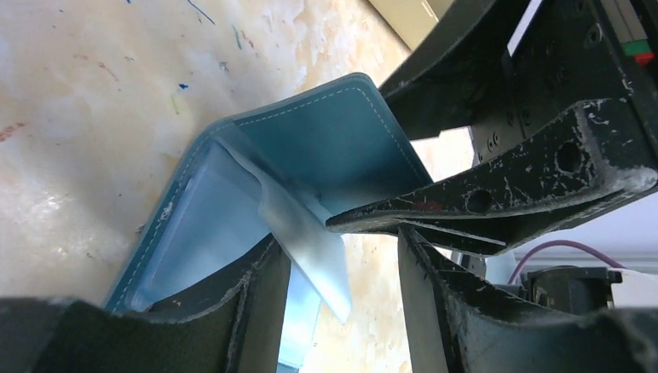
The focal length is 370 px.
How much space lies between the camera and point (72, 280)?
11.6cm

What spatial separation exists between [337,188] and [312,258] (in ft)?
0.109

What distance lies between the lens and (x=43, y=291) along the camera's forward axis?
0.361ft

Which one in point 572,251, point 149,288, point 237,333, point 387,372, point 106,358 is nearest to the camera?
point 106,358

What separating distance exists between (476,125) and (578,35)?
0.081m

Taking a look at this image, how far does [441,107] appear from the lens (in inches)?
6.52

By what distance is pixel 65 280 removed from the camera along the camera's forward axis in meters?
0.114

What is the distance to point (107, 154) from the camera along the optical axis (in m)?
0.128

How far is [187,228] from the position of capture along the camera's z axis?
0.473 ft

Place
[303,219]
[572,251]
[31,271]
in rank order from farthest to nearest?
[572,251], [303,219], [31,271]

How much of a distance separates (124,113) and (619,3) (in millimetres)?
156

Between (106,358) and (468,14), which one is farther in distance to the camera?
(468,14)

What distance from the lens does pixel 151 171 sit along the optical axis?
14.0 cm

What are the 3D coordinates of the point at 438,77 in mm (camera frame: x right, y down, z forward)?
(44, -44, 146)

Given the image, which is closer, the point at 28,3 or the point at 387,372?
the point at 28,3

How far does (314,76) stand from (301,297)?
5.27 inches

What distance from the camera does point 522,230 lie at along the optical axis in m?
0.131

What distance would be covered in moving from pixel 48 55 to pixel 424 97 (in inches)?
5.31

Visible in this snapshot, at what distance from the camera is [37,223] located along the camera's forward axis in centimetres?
11.0

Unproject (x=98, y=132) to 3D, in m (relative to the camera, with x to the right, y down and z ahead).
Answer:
(-0.078, -0.018, 0.126)

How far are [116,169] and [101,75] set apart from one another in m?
0.033

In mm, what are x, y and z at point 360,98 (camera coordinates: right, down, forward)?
(11, -29, 124)
